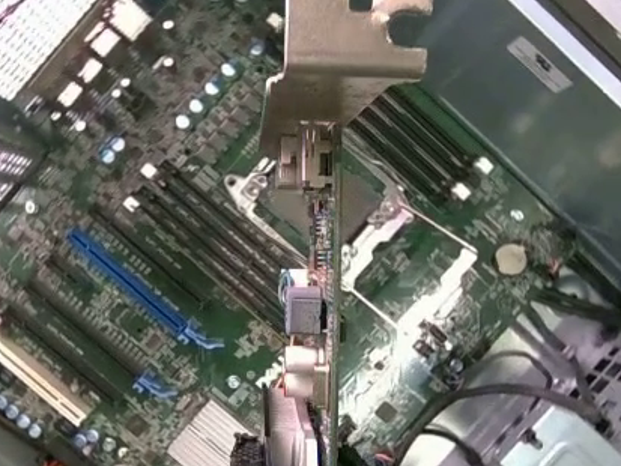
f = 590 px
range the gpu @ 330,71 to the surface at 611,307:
35.8 centimetres
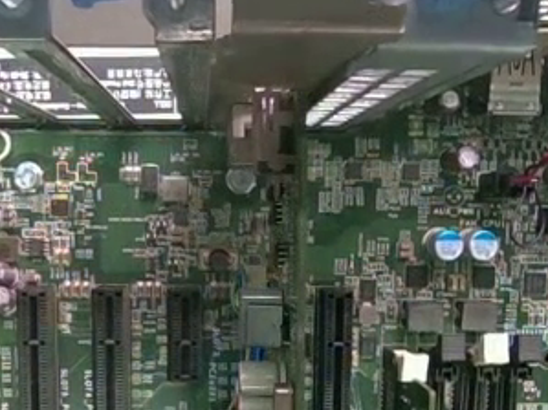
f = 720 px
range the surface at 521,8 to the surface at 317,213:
11.2 centimetres
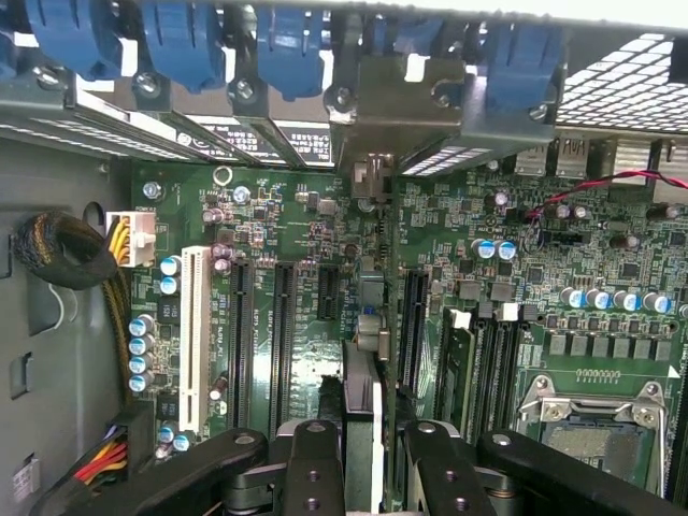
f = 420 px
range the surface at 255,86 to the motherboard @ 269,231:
11.6 centimetres
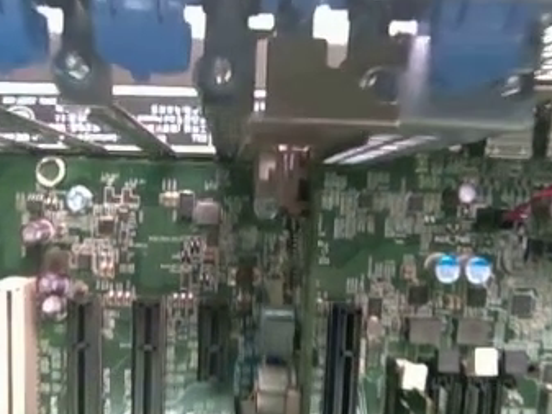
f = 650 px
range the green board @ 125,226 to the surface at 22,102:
10.4 centimetres
